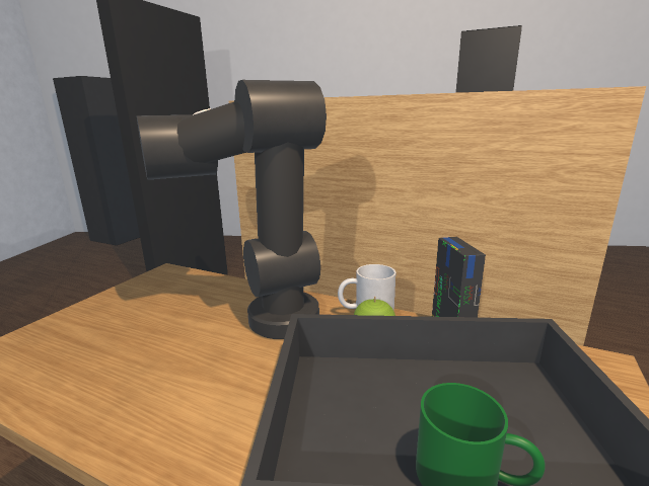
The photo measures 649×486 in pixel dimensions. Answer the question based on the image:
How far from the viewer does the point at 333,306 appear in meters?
0.780

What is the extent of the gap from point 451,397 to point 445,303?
24.3cm

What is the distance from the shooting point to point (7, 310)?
6.951 ft

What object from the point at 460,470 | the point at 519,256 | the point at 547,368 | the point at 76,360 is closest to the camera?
the point at 460,470

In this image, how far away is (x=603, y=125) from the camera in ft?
2.644

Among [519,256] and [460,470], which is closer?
[460,470]

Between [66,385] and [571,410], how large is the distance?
71.2 centimetres

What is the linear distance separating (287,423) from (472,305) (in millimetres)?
338

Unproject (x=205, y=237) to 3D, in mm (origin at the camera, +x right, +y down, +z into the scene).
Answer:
(-722, -34, 2293)

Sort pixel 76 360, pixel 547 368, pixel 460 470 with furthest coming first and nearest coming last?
pixel 76 360
pixel 547 368
pixel 460 470

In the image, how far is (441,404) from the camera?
1.413 feet

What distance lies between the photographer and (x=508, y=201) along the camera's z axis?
3.052 ft

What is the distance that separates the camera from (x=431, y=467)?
14.97 inches

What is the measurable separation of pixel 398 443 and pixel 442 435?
4.37 inches

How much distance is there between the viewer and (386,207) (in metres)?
1.068

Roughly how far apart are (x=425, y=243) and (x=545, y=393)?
1.856 feet

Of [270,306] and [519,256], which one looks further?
[519,256]

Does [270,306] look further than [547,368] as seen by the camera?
Yes

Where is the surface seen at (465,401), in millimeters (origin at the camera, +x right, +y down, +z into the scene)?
(159, 178, 425)

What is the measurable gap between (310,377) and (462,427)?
0.223 m

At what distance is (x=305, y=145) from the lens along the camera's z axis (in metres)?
0.584

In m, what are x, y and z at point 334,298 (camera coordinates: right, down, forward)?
(0.021, 0.119, 0.814)

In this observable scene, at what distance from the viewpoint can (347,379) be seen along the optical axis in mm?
562
